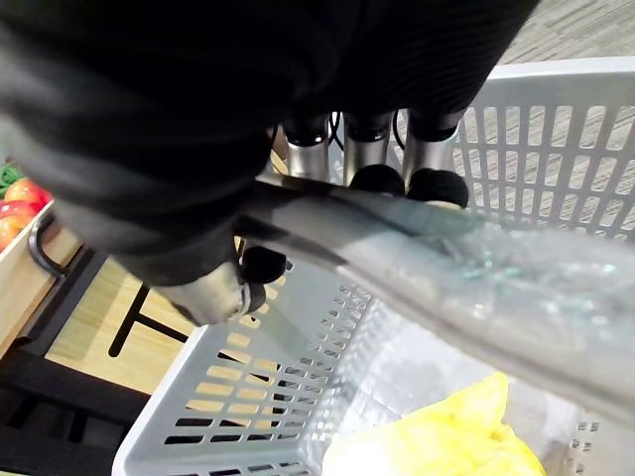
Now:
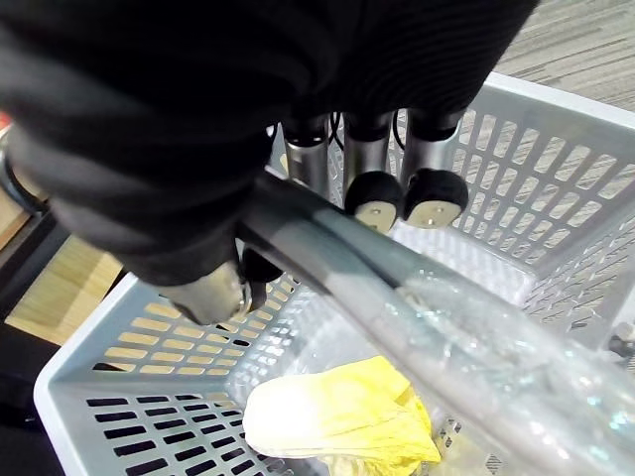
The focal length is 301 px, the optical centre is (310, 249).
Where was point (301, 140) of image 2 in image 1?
on the gripper
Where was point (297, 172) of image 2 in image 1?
on the gripper
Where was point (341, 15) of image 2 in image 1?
on the gripper
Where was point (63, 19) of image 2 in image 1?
on the gripper
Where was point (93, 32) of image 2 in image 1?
on the gripper
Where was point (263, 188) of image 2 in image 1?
on the gripper
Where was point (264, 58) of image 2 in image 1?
on the gripper
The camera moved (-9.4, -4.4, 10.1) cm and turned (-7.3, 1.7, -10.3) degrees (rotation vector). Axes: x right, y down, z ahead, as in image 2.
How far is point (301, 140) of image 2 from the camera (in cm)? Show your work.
In image 1: it moves with the camera, so can't triangulate
Estimated depth ≈ 10.4 cm
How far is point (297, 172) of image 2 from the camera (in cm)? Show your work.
In image 1: it moves with the camera, so can't triangulate
Estimated depth ≈ 11.8 cm
